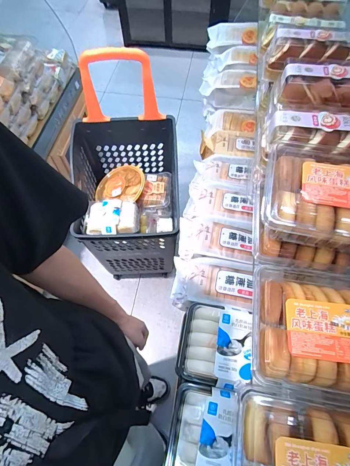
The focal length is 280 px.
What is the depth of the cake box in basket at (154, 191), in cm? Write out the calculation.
Edge pixels: (154, 173), (154, 209)
Physical size ≈ 14.8 cm
Size in the image = 209 − 173 = 36 px
Depth = focal length × physical size / size in the image = 280 × 14.8 / 36 = 115.1 cm
